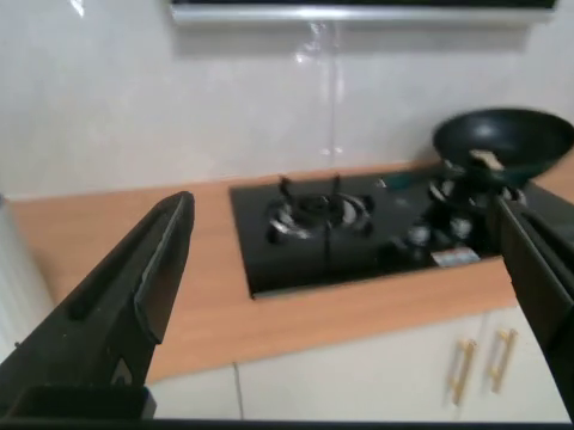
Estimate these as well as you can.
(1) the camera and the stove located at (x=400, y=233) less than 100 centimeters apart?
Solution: yep
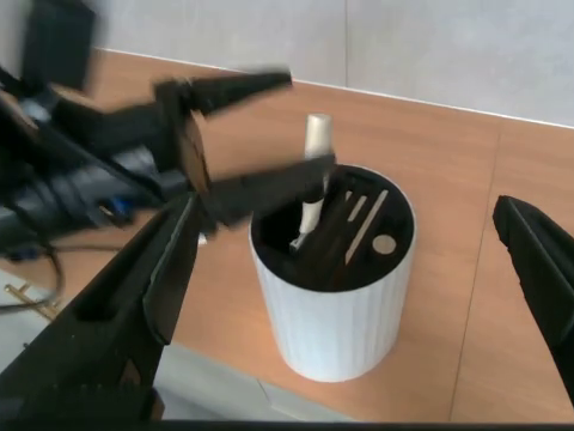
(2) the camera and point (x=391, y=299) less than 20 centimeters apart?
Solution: nope
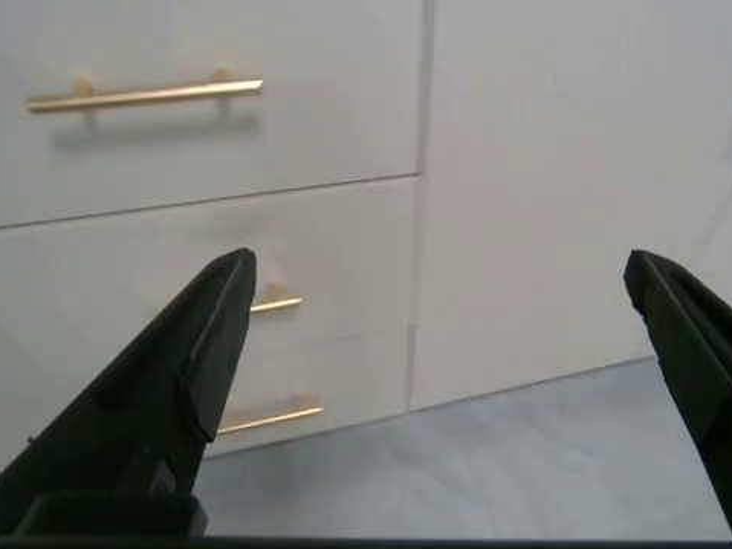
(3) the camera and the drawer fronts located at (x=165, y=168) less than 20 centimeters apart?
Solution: nope
